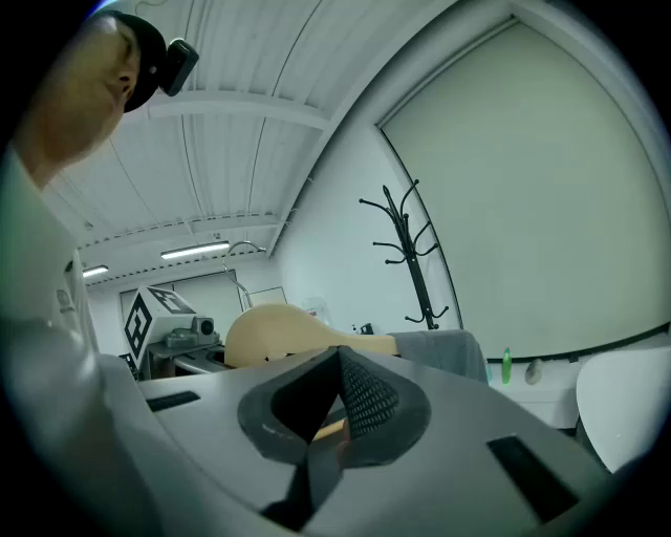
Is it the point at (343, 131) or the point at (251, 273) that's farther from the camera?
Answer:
point at (251, 273)
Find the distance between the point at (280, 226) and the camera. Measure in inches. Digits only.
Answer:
109.3
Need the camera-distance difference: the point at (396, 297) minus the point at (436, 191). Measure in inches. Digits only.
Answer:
9.8
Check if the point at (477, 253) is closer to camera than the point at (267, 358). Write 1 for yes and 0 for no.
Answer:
0
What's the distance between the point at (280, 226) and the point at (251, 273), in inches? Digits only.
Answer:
76.0
